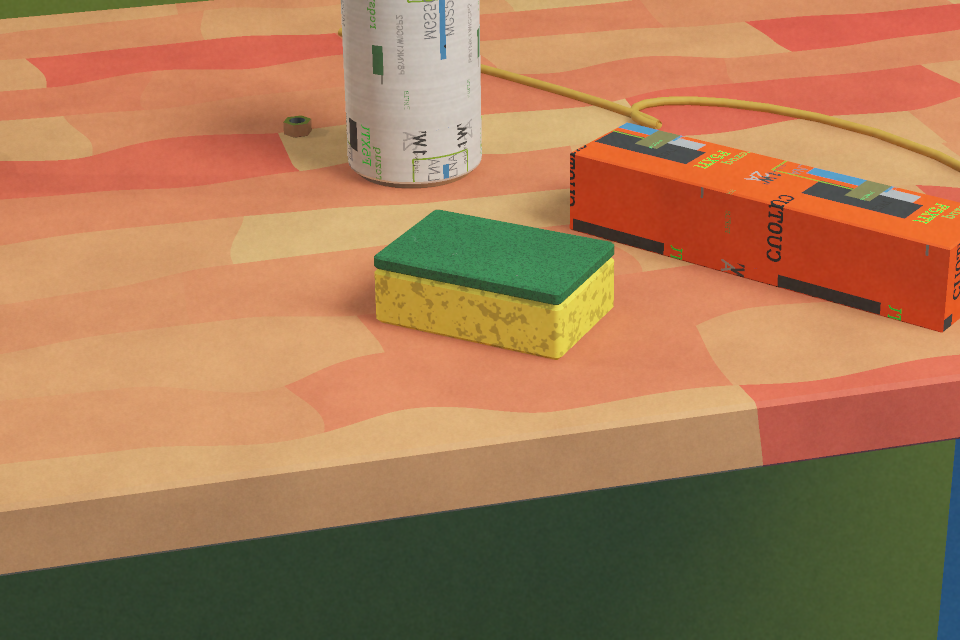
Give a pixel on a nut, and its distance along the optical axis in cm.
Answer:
(297, 126), 109.5 cm

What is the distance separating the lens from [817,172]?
943mm

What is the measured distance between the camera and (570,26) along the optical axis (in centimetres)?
125.2

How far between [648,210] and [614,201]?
1.8cm

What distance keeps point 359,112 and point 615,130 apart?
0.12m

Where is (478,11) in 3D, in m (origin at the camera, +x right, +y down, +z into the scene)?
(-0.001, -0.147, 1.020)

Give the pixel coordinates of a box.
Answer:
(772, 222)

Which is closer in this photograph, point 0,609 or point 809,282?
point 809,282

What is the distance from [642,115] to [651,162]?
0.507ft

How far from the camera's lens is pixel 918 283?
883mm

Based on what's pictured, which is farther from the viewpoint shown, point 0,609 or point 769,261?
point 0,609

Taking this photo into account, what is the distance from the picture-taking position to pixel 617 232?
3.181ft

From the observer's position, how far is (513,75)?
3.823 ft

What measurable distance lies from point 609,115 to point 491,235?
0.23 metres

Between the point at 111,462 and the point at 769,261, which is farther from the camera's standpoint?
the point at 769,261

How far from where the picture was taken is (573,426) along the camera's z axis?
2.686 feet

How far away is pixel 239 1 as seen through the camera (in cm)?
130.6

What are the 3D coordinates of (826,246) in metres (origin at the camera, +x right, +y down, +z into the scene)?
(0.146, -0.031, 0.904)

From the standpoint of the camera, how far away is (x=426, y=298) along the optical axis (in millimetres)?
884
